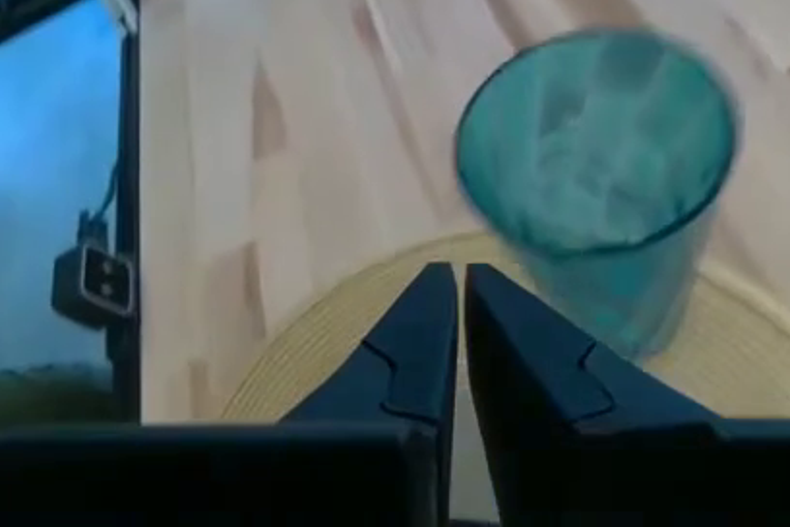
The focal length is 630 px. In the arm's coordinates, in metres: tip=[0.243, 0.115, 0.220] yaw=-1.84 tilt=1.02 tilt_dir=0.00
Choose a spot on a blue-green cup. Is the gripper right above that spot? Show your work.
Blue-green cup: pixel (599, 179)
Spot straight below the gripper: (631, 485)
Offset right in the image ≈ 0.017 m (measured parallel to the ground, though from here the point appears left of the landing spot)
Offset up in the image ≈ 0.109 m
Image right, in the arm's axes = (cos(yaw), sin(yaw)) = (cos(-1.84), sin(-1.84)) = (-0.266, -0.964)
Image up, in the arm's axes = (-sin(yaw), cos(yaw)) = (0.964, -0.266)
Move = offset right * image right + offset up * image up = 0.017 * (-0.266, -0.964) + 0.109 * (0.964, -0.266) = (0.101, -0.045) m
Goal = tip + move = (0.243, 0.115) + (0.101, -0.045) = (0.344, 0.070) m
Length of the move = sqrt(0.101^2 + (-0.045)^2) = 0.111 m
Lined up (within 0.02 m)? 0.111 >= 0.02, so no
